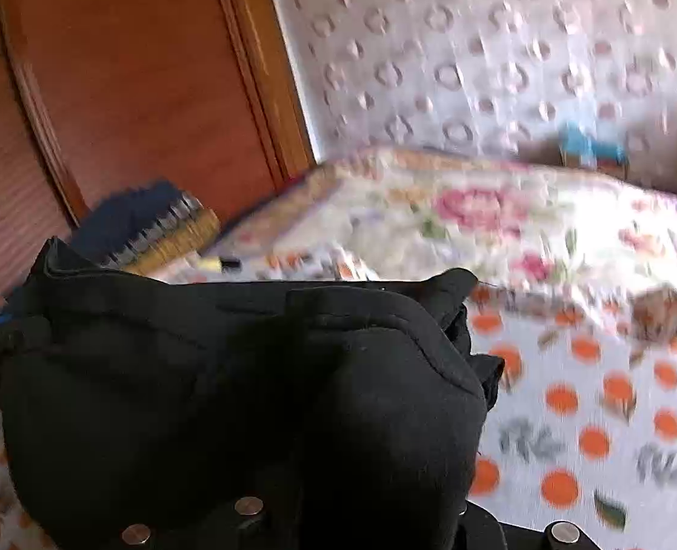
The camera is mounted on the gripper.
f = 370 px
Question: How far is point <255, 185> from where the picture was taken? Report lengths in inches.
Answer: 49 inches

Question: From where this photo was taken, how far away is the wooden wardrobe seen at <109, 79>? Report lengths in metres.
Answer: 0.73 metres

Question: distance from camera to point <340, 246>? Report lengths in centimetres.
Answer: 91 centimetres

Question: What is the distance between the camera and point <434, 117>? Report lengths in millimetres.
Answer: 1778 millimetres

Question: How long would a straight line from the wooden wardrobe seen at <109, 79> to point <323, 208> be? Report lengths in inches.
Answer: 28 inches

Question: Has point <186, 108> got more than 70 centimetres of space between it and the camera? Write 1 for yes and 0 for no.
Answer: 1

